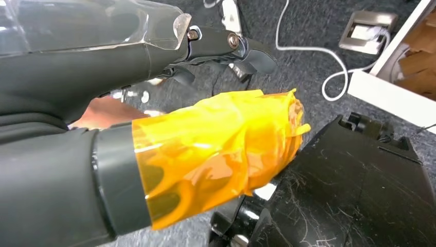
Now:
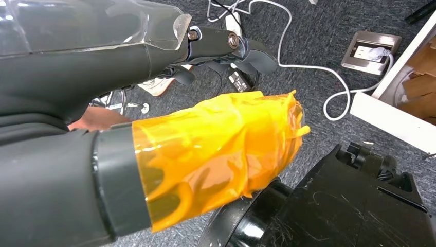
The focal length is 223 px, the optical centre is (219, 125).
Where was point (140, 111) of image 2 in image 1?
[140, 100]
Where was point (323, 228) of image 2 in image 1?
[332, 176]
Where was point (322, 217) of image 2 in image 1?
[331, 168]
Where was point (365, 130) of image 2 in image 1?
[363, 109]
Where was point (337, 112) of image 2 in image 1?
[335, 92]
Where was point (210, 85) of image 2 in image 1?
[209, 71]
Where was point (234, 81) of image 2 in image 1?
[233, 67]
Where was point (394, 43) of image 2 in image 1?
[390, 22]
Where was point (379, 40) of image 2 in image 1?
[376, 19]
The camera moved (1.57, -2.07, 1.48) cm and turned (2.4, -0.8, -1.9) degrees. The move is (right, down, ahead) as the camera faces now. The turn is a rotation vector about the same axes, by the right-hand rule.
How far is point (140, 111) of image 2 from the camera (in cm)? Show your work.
Match in image 1: (140, 100)
Lens distortion: small
With the camera's turn undone = (140, 100) rotated by (-2.4, 0.8, 1.9) degrees = (145, 107)
Parallax in x = 145 - 140 = 5 px, too small to triangulate
Depth by eye: about 104.6 cm
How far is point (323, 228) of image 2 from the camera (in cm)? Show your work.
Match in image 1: (332, 176)
Lens distortion: small
With the camera's turn undone = (332, 176) rotated by (-2.4, 0.8, 1.9) degrees = (335, 190)
Parallax in y = 190 - 228 = -38 px
Pixels from centre = 190 - 125 = 65 px
Depth = (focal length * move down - pixels from centre * move ahead) / parallax = (223 * (-2.07) - 65 * 1.48) / (-38) = (-461.61 - 96.2) / (-38) = -557.81 / (-38) = 14.7 cm
